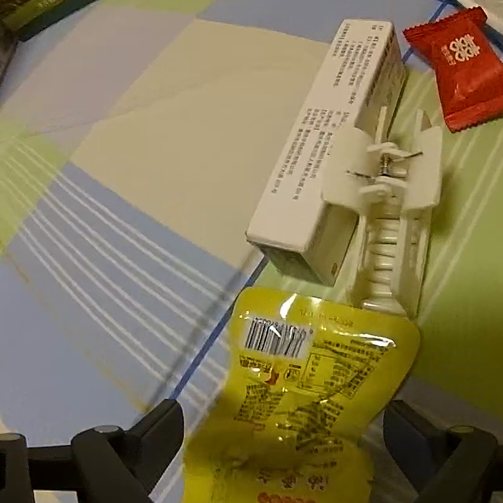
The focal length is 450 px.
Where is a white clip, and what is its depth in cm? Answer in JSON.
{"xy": [390, 184], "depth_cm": 14.7}
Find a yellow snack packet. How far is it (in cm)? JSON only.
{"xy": [276, 459], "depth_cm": 15.1}
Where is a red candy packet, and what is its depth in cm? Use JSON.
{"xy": [477, 89], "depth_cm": 18.2}
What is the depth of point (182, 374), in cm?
19.3
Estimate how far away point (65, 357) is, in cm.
21.6
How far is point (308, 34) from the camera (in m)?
0.248
